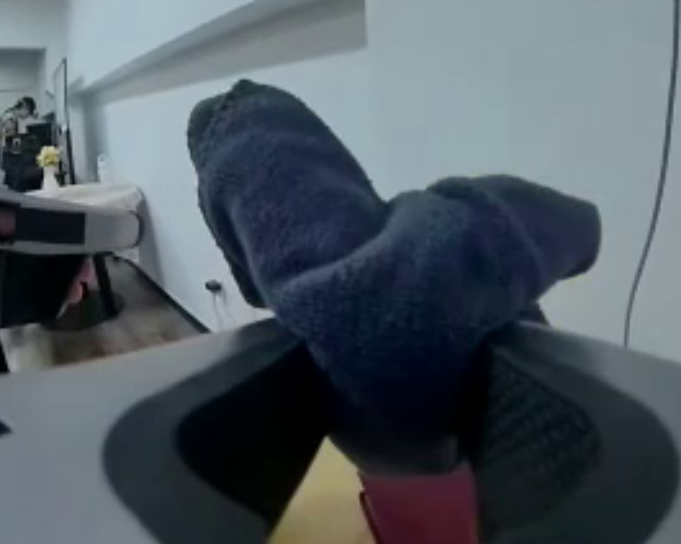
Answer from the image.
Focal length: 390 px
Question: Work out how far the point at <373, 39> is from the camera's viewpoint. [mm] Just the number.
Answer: 678

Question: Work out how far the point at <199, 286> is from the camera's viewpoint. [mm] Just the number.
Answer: 2083

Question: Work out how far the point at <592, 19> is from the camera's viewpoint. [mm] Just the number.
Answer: 392

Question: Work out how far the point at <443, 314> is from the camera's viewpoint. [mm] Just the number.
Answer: 87

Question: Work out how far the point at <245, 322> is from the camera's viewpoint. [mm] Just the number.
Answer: 1787

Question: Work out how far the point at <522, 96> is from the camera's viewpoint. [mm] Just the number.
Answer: 518

